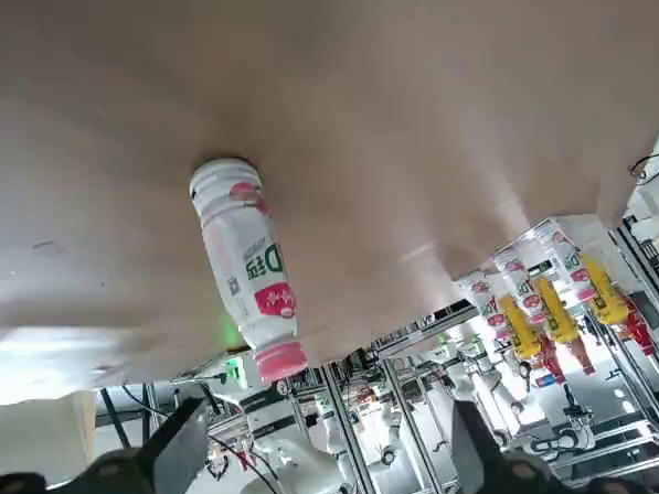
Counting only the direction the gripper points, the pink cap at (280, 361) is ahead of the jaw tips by 18.2cm.
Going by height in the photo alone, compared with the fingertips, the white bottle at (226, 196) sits higher.
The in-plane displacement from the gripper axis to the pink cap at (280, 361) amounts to 5.4cm to the left and 4.7cm down.
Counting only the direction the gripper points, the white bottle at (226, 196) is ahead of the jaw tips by 22.9cm.
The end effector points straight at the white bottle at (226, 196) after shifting 10.8cm to the left and 8.5cm up.
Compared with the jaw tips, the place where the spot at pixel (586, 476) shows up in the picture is lower.
